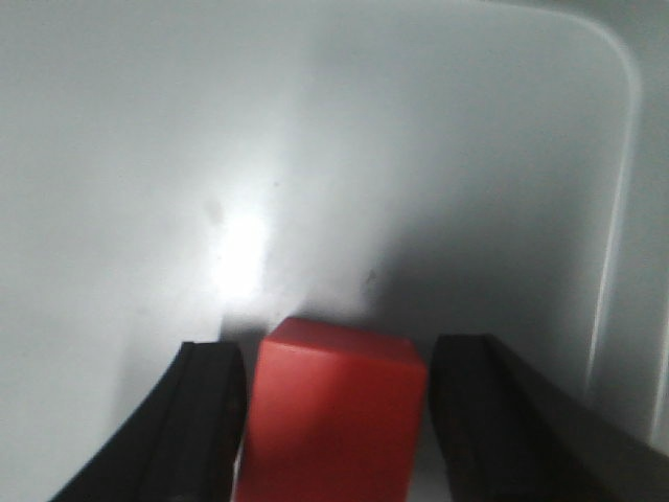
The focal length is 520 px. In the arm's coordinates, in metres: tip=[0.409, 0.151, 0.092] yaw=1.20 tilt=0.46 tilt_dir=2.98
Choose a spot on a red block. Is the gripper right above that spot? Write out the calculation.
Red block: at (336, 410)
Spot straight below the gripper: (335, 361)
Error right in the picture ≈ 0.002 m
Error up in the picture ≈ -0.007 m
Picture right, in the arm's axes = (cos(yaw), sin(yaw)) = (cos(1.20), sin(1.20)) = (0.362, 0.932)
Picture up, in the arm's axes = (-sin(yaw), cos(yaw)) = (-0.932, 0.362)
Move = error right × picture right + error up × picture up = 0.002 × (0.362, 0.932) + (-0.007) × (-0.932, 0.362) = (0.007, -0.001) m
Goal = tip + move = (0.409, 0.151) + (0.007, -0.001) = (0.416, 0.150) m
Distance to move = √(0.007² + (-0.001)²) = 0.007 m
Lined up (within 0.02 m)? 0.007 < 0.02, so yes
